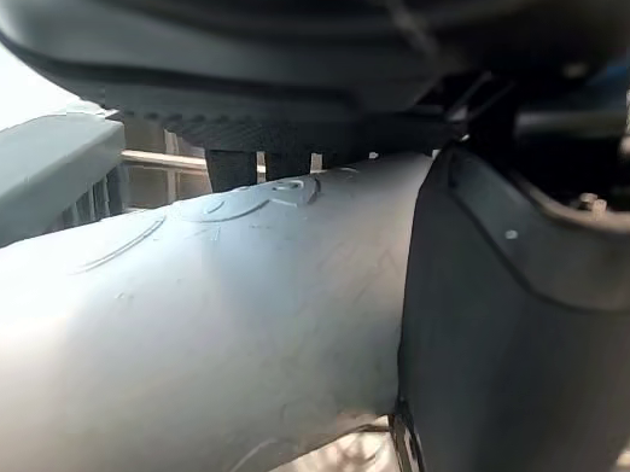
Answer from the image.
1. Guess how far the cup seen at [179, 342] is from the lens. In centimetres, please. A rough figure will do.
about 7 cm
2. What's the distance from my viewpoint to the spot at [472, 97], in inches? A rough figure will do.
about 2 in
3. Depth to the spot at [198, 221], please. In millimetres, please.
about 74 mm
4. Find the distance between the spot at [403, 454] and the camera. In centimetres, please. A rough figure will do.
about 7 cm
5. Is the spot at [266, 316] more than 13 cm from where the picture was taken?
no
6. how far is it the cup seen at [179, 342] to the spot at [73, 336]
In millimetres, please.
about 20 mm
